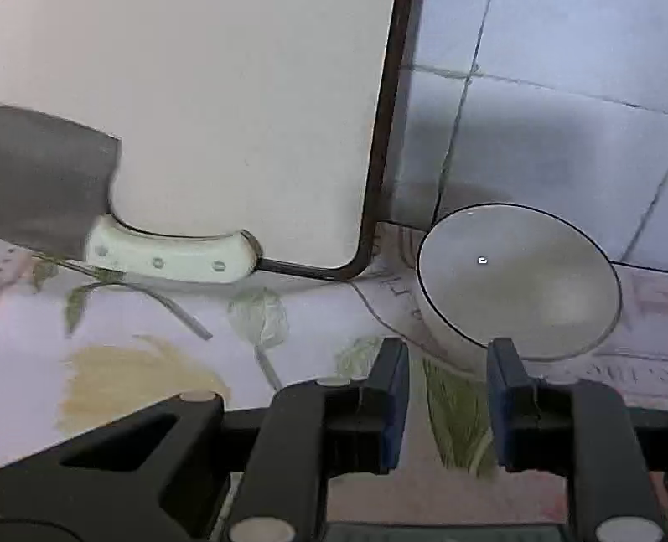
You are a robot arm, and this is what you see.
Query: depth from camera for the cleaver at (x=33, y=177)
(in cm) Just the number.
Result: 37.6
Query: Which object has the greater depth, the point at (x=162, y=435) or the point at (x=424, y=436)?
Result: point at (x=424, y=436)
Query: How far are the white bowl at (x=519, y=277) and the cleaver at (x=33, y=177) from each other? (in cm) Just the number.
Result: 32.2
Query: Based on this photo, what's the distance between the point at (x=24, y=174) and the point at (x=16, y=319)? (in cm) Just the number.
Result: 9.4
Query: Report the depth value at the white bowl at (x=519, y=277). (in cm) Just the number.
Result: 38.0
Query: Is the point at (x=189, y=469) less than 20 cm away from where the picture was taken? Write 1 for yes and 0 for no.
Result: 1
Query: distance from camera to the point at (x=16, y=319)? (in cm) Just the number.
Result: 35.7
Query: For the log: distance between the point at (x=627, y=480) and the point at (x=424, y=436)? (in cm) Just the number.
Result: 27.2
